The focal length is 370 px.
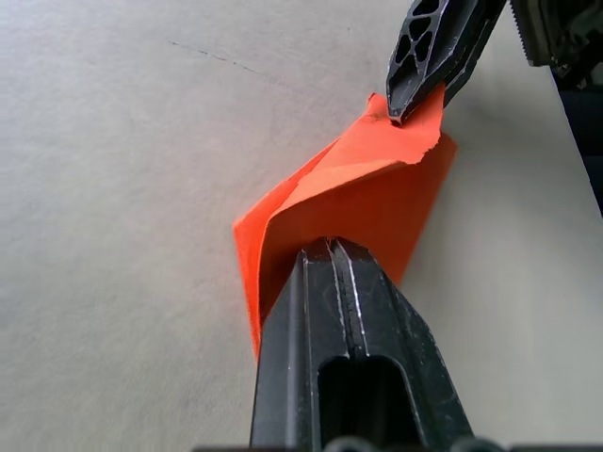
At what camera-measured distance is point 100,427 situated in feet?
0.244

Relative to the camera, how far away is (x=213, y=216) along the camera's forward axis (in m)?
0.108

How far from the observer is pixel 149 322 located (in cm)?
8.7

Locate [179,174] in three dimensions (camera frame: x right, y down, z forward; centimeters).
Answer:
(-3.7, -1.5, 11.3)

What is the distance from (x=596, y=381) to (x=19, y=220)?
0.176 meters

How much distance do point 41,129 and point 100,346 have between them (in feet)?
0.221

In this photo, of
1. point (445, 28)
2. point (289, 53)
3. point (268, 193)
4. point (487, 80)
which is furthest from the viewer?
point (487, 80)

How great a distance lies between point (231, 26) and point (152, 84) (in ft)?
0.176

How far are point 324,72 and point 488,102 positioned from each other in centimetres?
9.6

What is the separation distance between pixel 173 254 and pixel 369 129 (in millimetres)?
88

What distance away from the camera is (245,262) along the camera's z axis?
0.336 ft

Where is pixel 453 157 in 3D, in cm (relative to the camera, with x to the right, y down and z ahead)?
(6.6, -2.9, 15.8)

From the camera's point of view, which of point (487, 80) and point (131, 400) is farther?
point (487, 80)

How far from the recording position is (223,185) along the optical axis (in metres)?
0.115

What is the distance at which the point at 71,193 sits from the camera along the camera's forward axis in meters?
0.099

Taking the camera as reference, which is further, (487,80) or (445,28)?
(487,80)

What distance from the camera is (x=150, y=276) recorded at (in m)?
0.093

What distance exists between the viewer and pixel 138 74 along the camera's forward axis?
0.130 metres

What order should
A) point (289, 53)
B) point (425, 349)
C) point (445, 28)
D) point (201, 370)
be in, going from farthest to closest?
1. point (289, 53)
2. point (445, 28)
3. point (201, 370)
4. point (425, 349)

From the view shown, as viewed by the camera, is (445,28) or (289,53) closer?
(445,28)

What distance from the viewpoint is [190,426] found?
0.079 m

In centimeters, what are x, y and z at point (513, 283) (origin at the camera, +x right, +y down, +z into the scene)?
(7.6, 2.1, 13.2)
